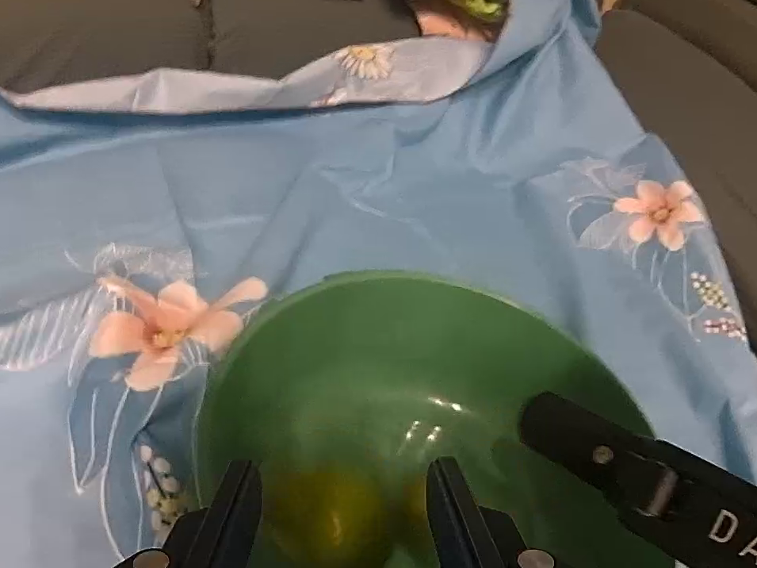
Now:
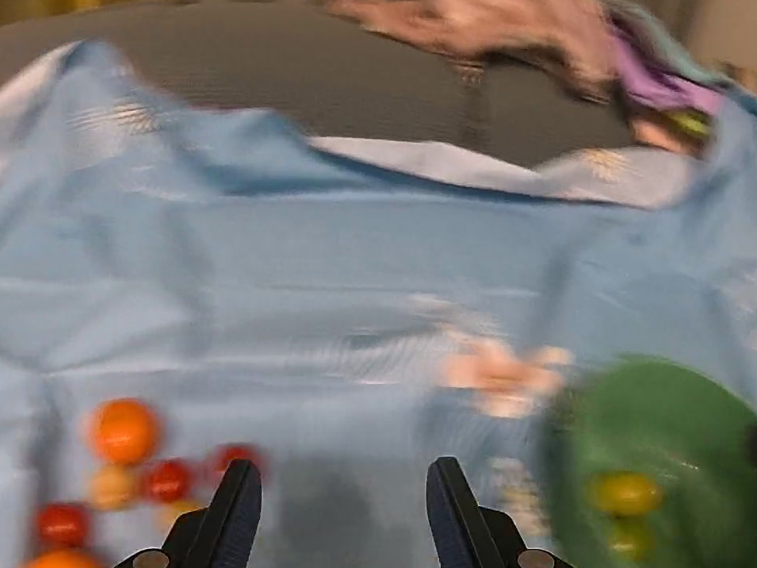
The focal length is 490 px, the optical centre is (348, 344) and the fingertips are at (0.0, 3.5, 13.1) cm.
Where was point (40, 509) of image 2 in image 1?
out of view
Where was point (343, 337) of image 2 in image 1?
out of view
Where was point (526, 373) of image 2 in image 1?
[202, 320]
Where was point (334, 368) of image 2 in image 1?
out of view
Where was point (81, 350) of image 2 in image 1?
out of view
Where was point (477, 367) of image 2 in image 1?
[137, 324]
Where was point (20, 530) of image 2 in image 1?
out of view
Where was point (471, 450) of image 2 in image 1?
[116, 438]
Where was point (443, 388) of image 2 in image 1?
[89, 360]
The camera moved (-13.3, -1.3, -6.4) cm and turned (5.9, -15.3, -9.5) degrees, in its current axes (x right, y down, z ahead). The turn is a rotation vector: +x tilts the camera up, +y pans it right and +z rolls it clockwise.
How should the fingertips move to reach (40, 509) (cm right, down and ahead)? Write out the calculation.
Match in image 1: out of view, so can't triangulate
Estimated depth ~ 21.5 cm
Right of the camera ~ -16.6 cm
Down from the camera ~ 8.9 cm
Offset = (right, down, depth) - fingertips = (-16.6, 8.9, 21.5) - (0.0, 3.5, 13.1) = (-16.6, 5.4, 8.4) cm
Between the fingers? no
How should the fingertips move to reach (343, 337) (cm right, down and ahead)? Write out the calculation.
Match in image 1: out of view, so can't triangulate
Estimated depth ~ 33.1 cm
Right of the camera = (x - centre x) * depth / focal length = (343 - 348) * 33.1 / 490 = -0.3 cm
Down from the camera = (y - centre y) * depth / focal length = (337 - 344) * 33.1 / 490 = -0.5 cm
Offset = (right, down, depth) - fingertips = (-0.3, -0.5, 33.1) - (0.0, 3.5, 13.1) = (-0.3, -4.0, 20.0) cm
Between the fingers? no
